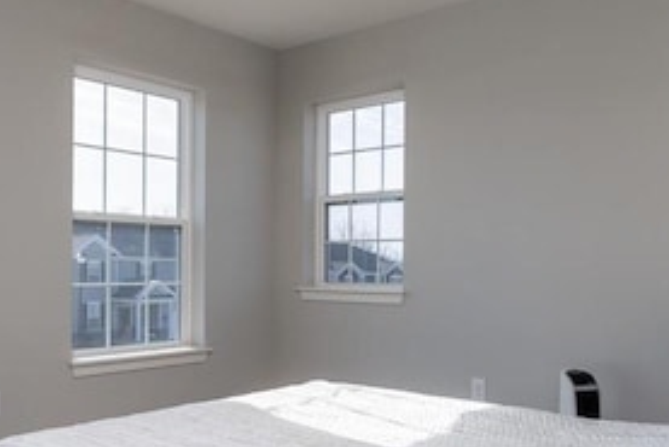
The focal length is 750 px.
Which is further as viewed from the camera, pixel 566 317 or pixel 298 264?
pixel 298 264

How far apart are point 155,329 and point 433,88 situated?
206cm

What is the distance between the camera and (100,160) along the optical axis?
3977 mm

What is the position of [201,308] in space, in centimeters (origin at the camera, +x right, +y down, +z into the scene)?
(-80, 50, 439)

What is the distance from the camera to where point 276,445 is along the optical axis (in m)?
1.91

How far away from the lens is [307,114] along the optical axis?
189 inches

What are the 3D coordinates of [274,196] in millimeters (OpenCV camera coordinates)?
(-405, -169, 4897)

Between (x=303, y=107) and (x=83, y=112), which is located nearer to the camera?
(x=83, y=112)

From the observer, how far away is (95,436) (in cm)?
195

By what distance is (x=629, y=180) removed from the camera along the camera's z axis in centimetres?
356

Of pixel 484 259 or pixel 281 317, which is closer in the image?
pixel 484 259

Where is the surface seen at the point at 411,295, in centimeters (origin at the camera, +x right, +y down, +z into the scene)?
(42, 41, 423)

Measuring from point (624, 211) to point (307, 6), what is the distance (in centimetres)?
194

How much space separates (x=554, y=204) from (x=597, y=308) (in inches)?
21.2

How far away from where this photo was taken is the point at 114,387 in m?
3.87

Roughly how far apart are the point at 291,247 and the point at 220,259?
0.51 meters

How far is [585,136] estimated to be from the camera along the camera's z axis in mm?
3691

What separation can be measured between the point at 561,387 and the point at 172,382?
2.06 metres

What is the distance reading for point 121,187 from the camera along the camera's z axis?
408 cm

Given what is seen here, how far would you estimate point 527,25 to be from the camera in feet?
12.8

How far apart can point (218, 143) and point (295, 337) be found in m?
1.30
